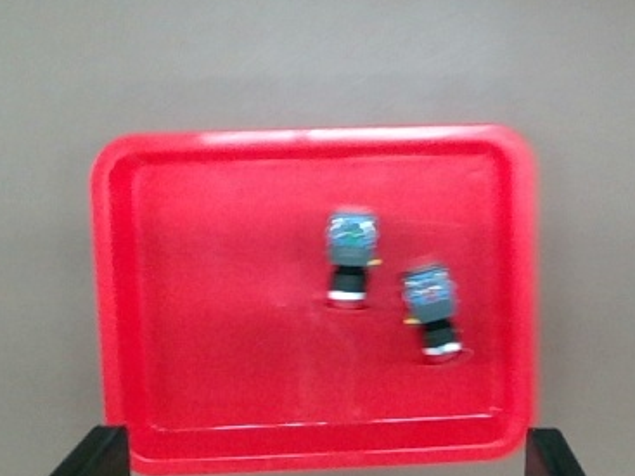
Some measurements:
Ignore everything else; how wide is the tray? Answer in a sentence.

The tray is approximately 339 mm in width.

Report the depth value at the tray. Answer in a sentence.

The z-distance from the camera to the tray is 551 mm.

